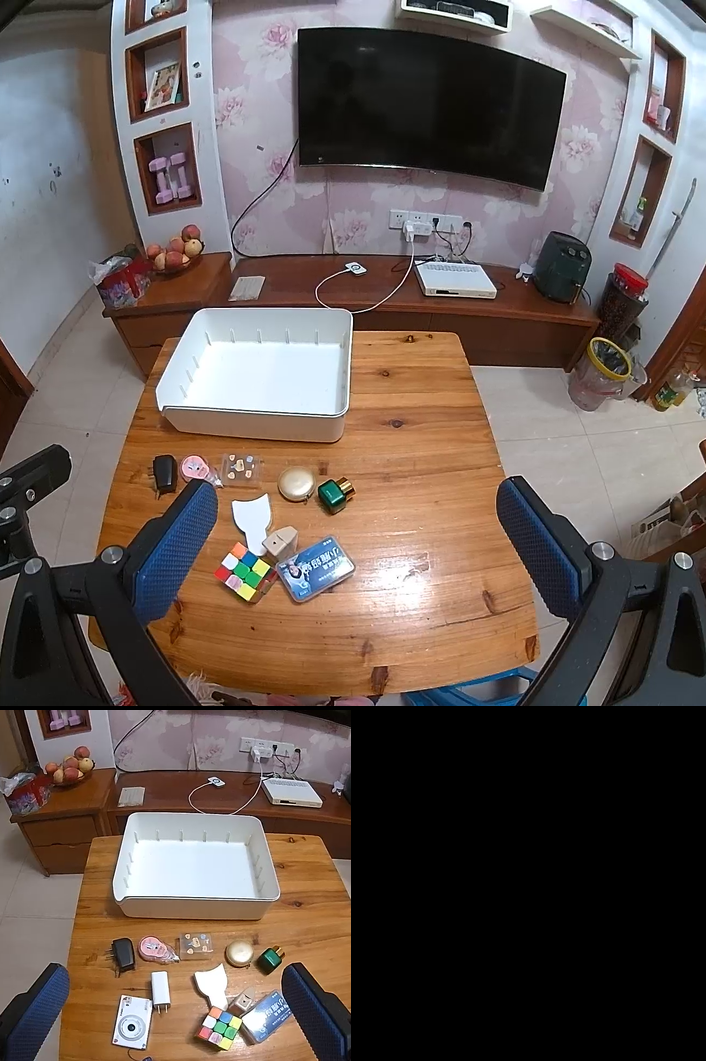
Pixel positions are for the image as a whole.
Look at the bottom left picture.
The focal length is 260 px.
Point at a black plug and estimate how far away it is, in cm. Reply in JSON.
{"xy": [124, 955], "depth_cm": 43.9}
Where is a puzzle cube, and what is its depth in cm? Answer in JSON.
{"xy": [218, 1028], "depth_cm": 33.7}
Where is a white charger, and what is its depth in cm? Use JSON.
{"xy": [161, 988], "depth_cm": 38.4}
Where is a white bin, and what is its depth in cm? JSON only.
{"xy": [130, 880], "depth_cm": 56.1}
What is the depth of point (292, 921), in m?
0.500
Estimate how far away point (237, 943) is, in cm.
45.6
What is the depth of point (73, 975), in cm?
43.7
